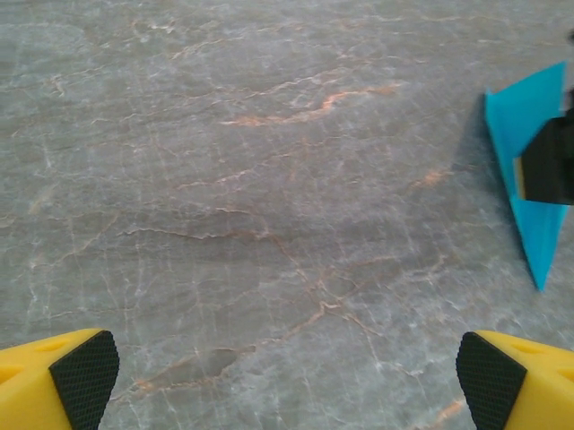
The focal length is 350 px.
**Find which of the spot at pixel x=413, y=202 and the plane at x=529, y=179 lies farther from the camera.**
the spot at pixel x=413, y=202

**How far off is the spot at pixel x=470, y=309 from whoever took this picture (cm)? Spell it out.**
twenty-six centimetres

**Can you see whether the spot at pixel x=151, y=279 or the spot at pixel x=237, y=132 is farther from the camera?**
the spot at pixel x=237, y=132

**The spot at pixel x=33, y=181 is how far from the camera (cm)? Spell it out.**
twenty-five centimetres

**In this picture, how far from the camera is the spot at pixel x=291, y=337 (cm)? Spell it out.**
twenty-three centimetres

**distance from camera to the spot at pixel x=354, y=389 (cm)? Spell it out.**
twenty-three centimetres

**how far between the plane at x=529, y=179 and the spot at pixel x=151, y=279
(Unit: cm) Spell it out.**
twenty-eight centimetres

